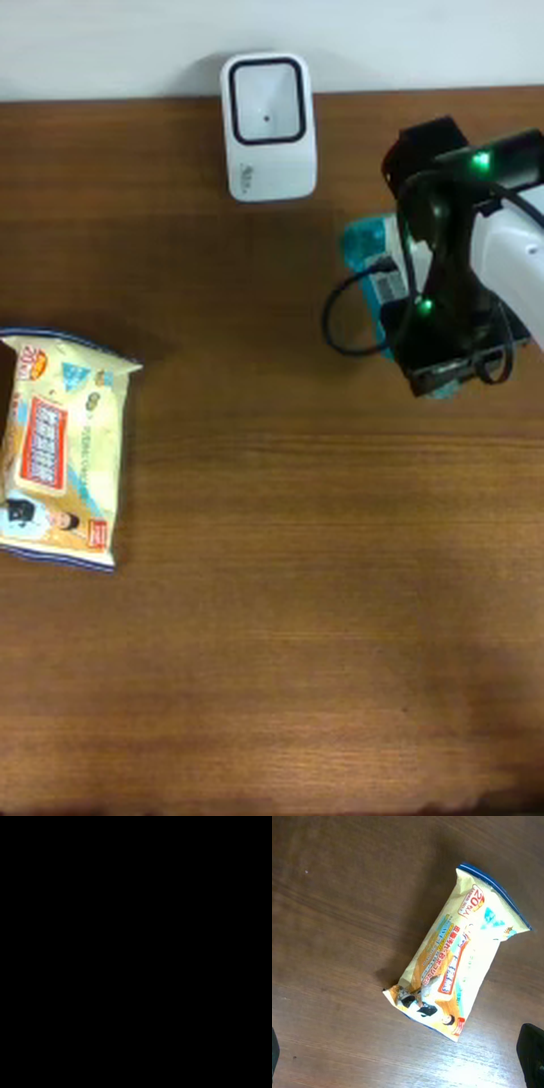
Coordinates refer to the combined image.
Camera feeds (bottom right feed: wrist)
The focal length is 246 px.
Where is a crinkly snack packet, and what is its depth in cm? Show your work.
Position in the image: (459, 952)
Edges: (416, 1021), (501, 886)
Size in pixels = √((501 - 416)² + (1021 - 886)²) = 160 px
Actual size ≈ 20.0 cm
Depth = focal length × actual size / size in pixels = 246 × 20.0 / 160 = 30.8 cm
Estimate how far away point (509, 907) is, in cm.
30.8
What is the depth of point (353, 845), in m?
0.31
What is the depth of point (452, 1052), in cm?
37.7
